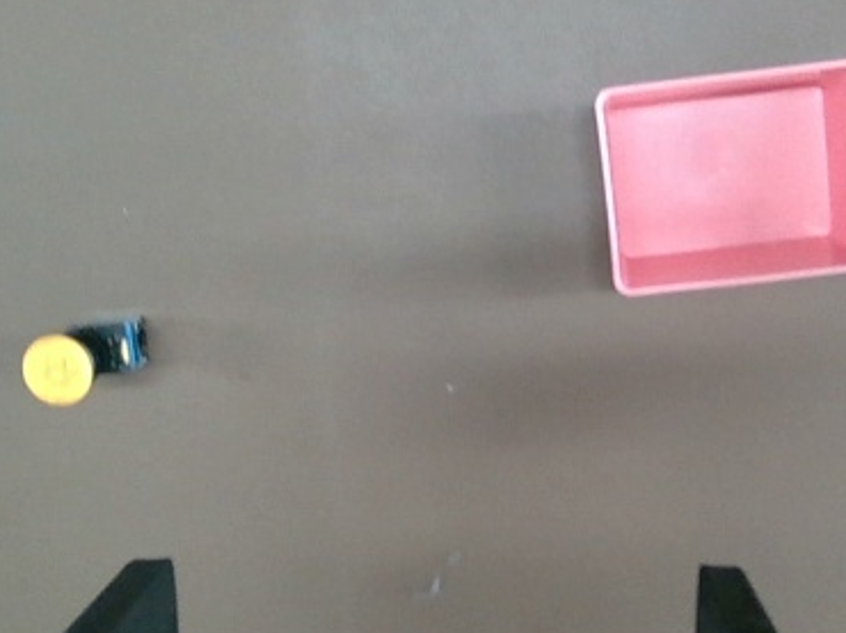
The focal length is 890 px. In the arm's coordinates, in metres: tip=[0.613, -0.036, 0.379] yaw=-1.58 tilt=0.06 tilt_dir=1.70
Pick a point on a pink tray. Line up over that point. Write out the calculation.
Pink tray: at (744, 177)
Where the gripper would land: (520, 285)
Gap right in the image ≈ 0.133 m
Gap up in the image ≈ 0.065 m
Image right, in the arm's axes = (cos(yaw), sin(yaw)) = (cos(-1.58), sin(-1.58)) = (-0.009, -1.000)
Image up, in the arm's axes = (-sin(yaw), cos(yaw)) = (1.000, -0.009)
Move = gap right × image right + gap up × image up = 0.133 × (-0.009, -1.000) + 0.065 × (1.000, -0.009) = (0.064, -0.134) m
Target = tip + move = (0.613, -0.036) + (0.064, -0.134) = (0.677, -0.170) m
Length of the move = √(0.064² + (-0.134)²) = 0.148 m
Lined up already (within 0.02 m)? 0.148 ≥ 0.02, so no
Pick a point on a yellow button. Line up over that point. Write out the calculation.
Yellow button: at (58, 371)
Where the gripper would land: (520, 285)
Gap right in the image ≈ -0.254 m
Gap up in the image ≈ -0.036 m
Image right, in the arm's axes = (cos(yaw), sin(yaw)) = (cos(-1.58), sin(-1.58)) = (-0.009, -1.000)
Image up, in the arm's axes = (-sin(yaw), cos(yaw)) = (1.000, -0.009)
Move = gap right × image right + gap up × image up = -0.254 × (-0.009, -1.000) + (-0.036) × (1.000, -0.009) = (-0.034, 0.254) m
Target = tip + move = (0.613, -0.036) + (-0.034, 0.254) = (0.579, 0.218) m
Length of the move = √((-0.034)² + 0.254²) = 0.256 m
Lined up already (within 0.02 m)? 0.256 ≥ 0.02, so no
